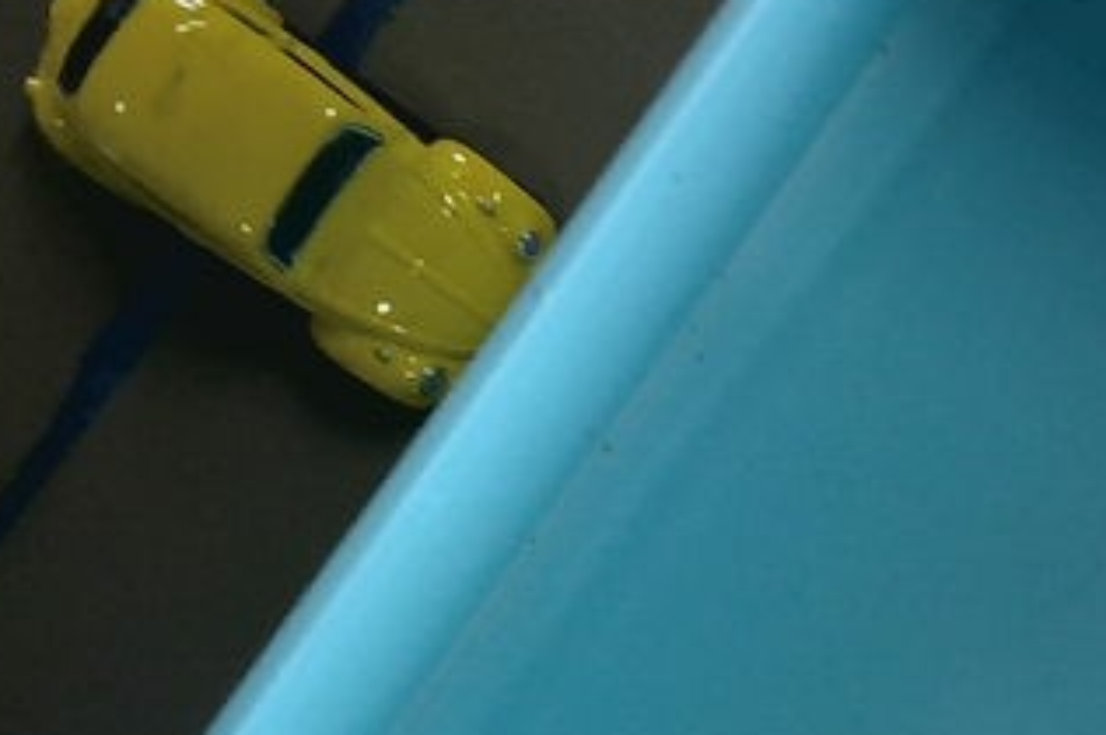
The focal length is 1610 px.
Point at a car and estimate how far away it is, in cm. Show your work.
Location: (173, 85)
Opposite edges: (211, 251), (337, 74)
Apparent span = √((337 - 211)² + (251 - 74)²) = 217 px
Actual span ≈ 4.1 cm
Distance = focal length × actual span / apparent span = 1610 × 4.1 / 217 = 30.4 cm
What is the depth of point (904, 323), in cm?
31.7
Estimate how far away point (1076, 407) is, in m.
0.315
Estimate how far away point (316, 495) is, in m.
0.326
